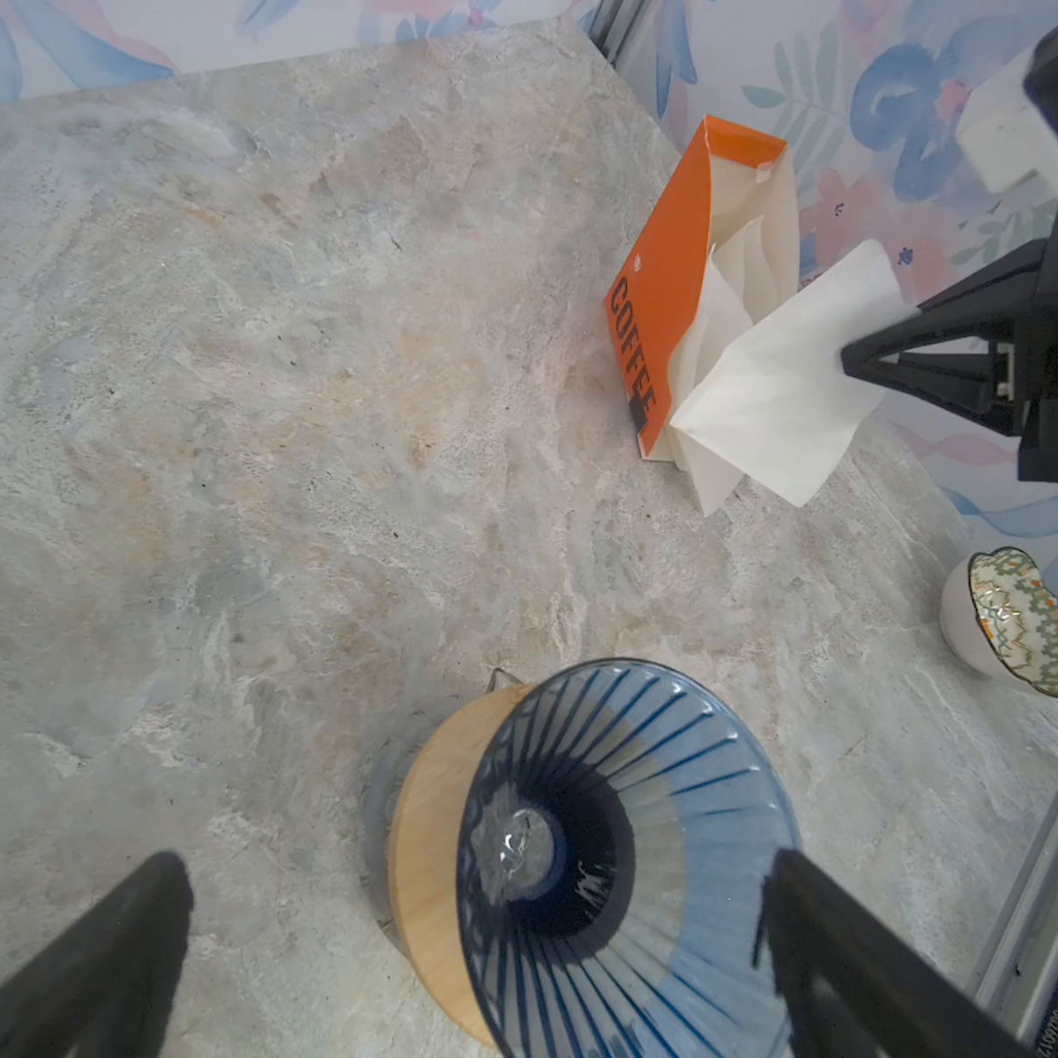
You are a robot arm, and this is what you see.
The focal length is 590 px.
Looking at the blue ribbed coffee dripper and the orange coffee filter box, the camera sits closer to the blue ribbed coffee dripper.
